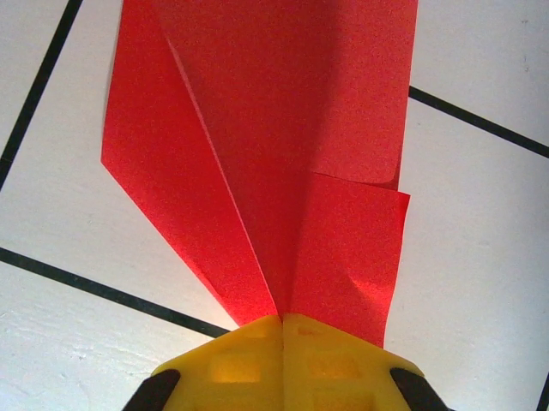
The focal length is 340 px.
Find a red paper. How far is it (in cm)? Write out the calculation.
Position in the image: (243, 100)
Opposite edges: (103, 153), (397, 172)
Size in the image = sqrt((397 - 103)**2 + (172 - 153)**2) = 295 px
Physical size ~ 9.8 cm
Distance from the camera = focal length * physical size / size in the image = 340 * 9.8 / 295 = 11.3 cm
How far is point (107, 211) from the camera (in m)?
0.11
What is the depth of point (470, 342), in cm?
11.9
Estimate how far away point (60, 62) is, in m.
0.11
